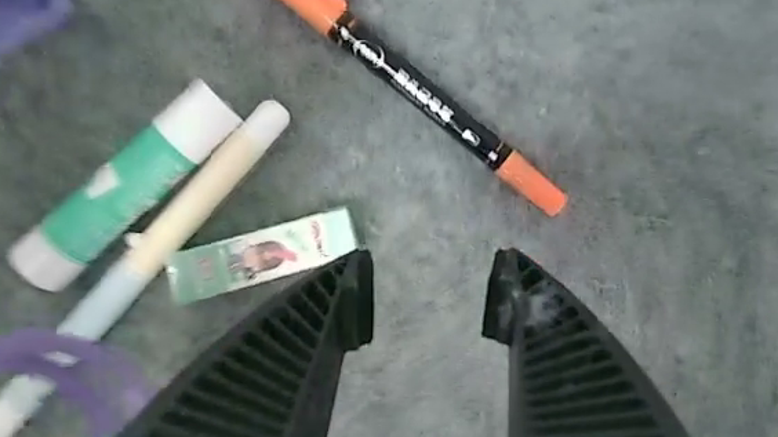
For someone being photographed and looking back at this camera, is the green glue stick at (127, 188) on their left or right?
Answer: right
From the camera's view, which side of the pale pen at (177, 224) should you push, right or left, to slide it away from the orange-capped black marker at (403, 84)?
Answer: right
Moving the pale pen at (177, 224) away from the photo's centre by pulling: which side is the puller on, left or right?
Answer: left
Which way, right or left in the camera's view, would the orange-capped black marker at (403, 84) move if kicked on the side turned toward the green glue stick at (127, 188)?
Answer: right
